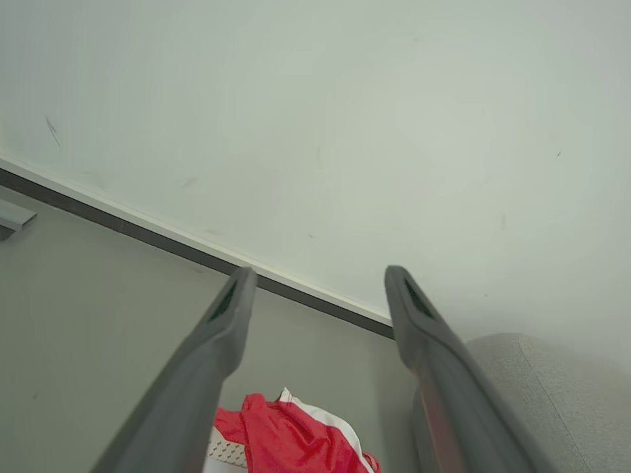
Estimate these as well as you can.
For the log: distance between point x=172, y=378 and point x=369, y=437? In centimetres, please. 70.8 centimeters.
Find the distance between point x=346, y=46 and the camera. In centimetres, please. 53.1 centimeters.
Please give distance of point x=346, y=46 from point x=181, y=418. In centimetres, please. 58.9 centimeters.
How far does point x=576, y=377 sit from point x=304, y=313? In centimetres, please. 55.7 centimeters.
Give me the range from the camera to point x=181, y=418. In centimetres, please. 5.9 centimeters.
